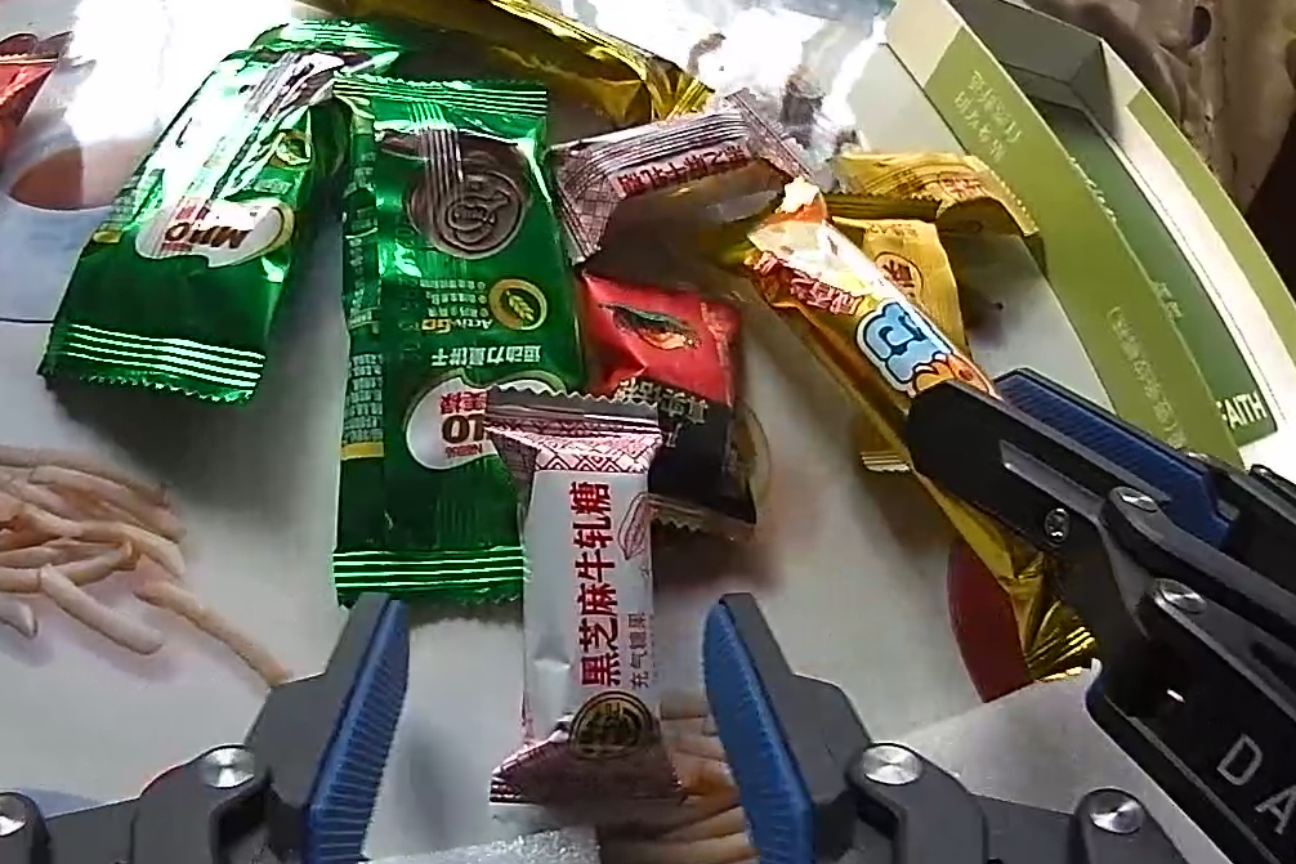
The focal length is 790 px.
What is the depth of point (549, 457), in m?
0.131
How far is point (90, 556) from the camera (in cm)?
12.8
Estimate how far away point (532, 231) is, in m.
0.170
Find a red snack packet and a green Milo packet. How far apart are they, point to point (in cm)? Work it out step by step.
Red snack packet: at (657, 348), depth ≈ 16.1 cm
Green Milo packet: at (457, 267), depth ≈ 15.9 cm
Offset across the image ≈ 4.4 cm
Depth offset = 16.1 − 15.9 = 0.2 cm
Total distance = √(offset across the image² + depth offset²) = √(4.4² + 0.2²) = 4.4 cm
